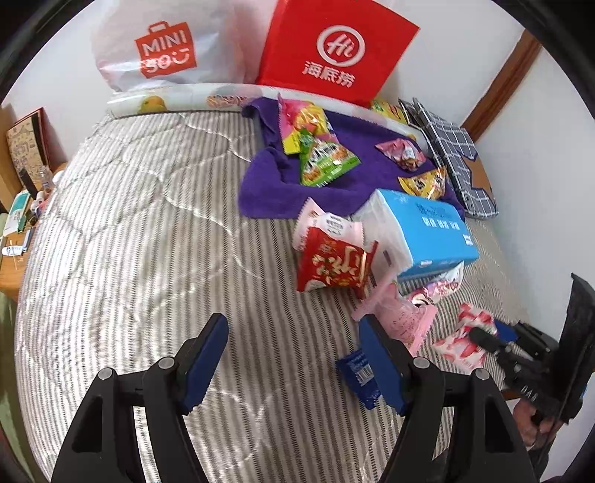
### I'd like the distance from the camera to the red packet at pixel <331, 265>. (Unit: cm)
Approximately 18.6 cm.

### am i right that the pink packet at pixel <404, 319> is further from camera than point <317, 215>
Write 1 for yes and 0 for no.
0

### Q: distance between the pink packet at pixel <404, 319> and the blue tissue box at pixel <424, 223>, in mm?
Approximately 99 mm.

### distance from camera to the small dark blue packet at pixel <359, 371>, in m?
Approximately 0.157 m.

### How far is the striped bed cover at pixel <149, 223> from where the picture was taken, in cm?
Approximately 18.2 cm.

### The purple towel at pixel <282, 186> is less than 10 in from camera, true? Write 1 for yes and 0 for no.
1

